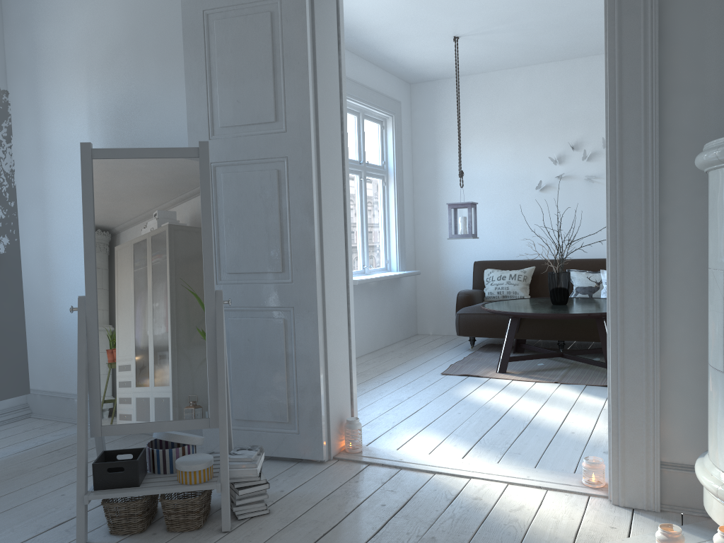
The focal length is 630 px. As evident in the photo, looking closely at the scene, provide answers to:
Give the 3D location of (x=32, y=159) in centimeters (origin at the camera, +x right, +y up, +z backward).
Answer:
(-209, 78, -397)

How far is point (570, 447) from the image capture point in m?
3.17

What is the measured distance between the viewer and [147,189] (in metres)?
2.47

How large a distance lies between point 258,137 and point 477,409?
7.03ft

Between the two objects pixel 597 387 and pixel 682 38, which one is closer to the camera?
pixel 682 38

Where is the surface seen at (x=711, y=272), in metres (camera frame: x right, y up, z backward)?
(1.12, 0.03, -2.01)

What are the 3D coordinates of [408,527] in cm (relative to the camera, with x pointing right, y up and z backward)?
(17, -91, -235)

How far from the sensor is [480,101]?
21.8ft

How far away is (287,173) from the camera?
2.99 meters

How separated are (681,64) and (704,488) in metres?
1.50

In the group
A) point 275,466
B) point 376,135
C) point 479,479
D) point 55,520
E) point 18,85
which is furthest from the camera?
point 376,135

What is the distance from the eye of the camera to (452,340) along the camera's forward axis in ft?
21.8

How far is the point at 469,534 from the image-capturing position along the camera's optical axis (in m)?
2.27

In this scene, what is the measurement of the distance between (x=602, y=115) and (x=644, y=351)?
4379 millimetres

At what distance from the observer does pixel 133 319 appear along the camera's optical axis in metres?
2.45

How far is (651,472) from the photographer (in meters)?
2.40

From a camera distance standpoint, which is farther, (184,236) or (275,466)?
(275,466)

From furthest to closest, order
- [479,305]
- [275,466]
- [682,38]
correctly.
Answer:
[479,305] → [275,466] → [682,38]

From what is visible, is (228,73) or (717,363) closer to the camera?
(717,363)

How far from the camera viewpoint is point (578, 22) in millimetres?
5166

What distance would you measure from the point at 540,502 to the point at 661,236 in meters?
1.15

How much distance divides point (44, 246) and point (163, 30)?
1.59 m

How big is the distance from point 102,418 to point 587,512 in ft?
6.25
